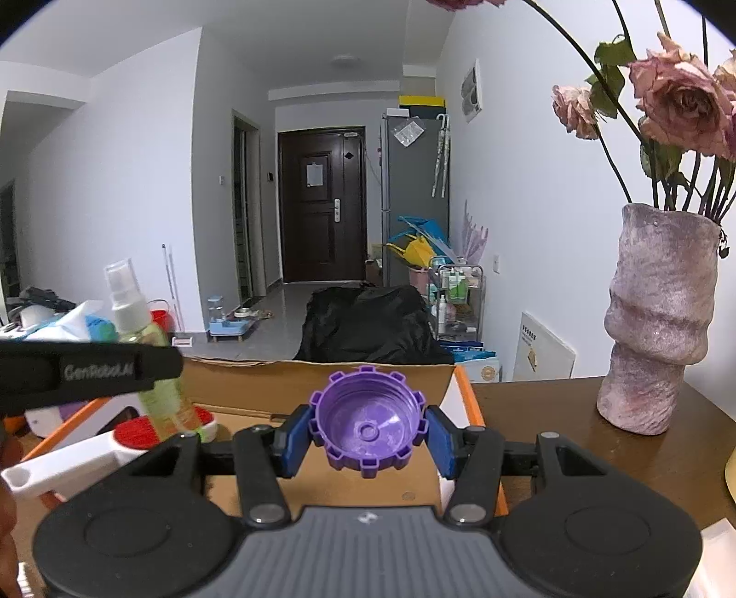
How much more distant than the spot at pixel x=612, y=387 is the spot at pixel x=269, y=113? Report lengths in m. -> Close to 3.44m.
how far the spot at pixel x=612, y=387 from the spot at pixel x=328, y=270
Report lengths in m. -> Somewhere around 4.57m.
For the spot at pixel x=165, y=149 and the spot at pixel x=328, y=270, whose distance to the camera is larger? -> The spot at pixel x=328, y=270, I'd say.
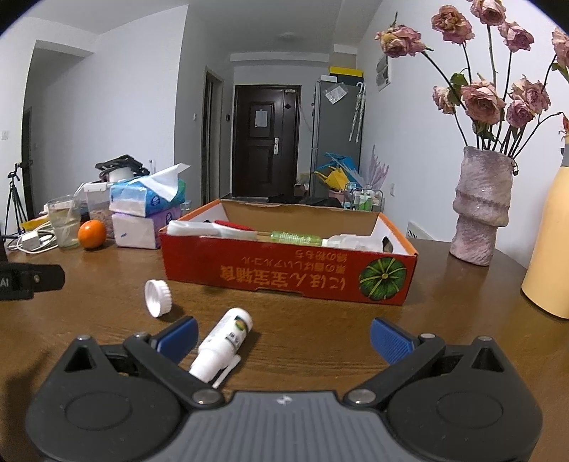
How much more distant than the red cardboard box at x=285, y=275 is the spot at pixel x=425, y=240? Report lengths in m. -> Close to 0.28m.
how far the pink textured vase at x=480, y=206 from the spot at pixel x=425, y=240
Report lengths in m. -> Somewhere around 0.19m.
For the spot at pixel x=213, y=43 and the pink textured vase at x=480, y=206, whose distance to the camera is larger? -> The spot at pixel x=213, y=43, I'd say.
